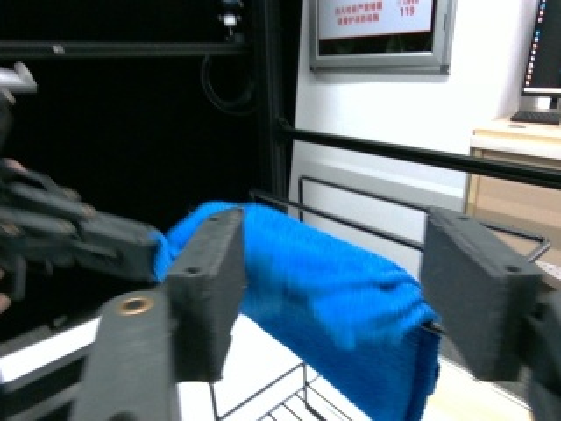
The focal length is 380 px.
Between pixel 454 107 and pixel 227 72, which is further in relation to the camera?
pixel 227 72

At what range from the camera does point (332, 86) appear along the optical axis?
5.288 ft

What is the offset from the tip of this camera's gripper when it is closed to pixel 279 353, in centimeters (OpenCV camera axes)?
(-1.5, 17.9, 38.3)

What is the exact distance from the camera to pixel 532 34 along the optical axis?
1394 millimetres

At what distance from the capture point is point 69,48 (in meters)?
1.086

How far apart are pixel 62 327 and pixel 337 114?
1.393m

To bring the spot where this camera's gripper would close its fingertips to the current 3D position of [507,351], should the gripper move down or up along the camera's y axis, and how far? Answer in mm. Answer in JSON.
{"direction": "down", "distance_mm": 21}

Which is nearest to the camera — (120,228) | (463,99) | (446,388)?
(120,228)

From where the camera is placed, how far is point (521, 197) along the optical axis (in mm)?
1231

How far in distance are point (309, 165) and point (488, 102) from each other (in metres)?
0.819

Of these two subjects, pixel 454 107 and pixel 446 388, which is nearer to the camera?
pixel 446 388

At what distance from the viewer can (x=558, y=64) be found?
4.448 ft

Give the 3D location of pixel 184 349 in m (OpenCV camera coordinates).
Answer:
(-0.018, 0.027, 0.074)

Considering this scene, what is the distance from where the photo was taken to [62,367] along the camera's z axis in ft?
0.210

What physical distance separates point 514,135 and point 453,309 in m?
1.308

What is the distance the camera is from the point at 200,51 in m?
1.335

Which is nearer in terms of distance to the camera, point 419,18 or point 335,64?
point 419,18

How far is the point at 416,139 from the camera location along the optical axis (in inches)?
54.84

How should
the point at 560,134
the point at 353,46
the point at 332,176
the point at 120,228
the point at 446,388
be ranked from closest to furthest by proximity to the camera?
the point at 120,228
the point at 446,388
the point at 560,134
the point at 353,46
the point at 332,176

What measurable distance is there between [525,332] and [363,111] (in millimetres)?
1548

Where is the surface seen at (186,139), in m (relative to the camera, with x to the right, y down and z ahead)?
(-0.360, -0.276, 1.498)

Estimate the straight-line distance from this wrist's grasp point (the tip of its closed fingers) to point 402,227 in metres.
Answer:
1.525

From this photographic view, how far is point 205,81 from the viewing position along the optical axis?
4.790ft

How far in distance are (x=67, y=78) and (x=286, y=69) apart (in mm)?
737

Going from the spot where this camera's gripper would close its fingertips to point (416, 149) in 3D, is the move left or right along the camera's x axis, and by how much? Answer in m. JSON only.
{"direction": "right", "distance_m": 0.384}

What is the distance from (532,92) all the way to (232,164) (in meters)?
1.248

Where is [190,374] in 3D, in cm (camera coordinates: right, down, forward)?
(-1.8, 3.2, 7.6)
